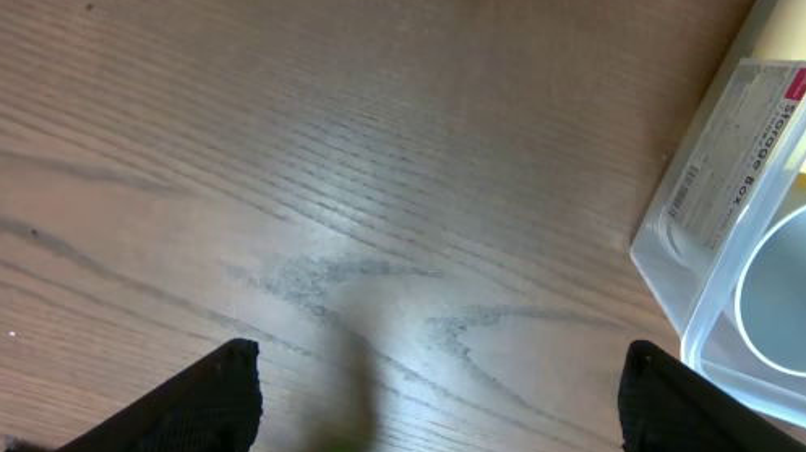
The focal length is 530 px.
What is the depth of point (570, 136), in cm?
27.1
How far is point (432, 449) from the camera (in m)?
0.327
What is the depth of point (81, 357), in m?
0.310
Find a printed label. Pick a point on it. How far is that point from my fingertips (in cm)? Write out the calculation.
Where the fingertips would meet: pixel (426, 368), depth ≈ 9.5 cm
Printed label: pixel (769, 85), depth ≈ 21.0 cm
Forward = object depth − fingertip depth = 21.0 − 9.5 = 11.5 cm
Right of the fingertips ≈ 13.6 cm
Down from the fingertips ≈ -7.3 cm
Distance = √(forward² + right² + down²) = √(11.5² + 13.6² + (-7.3)²) = 19.2 cm
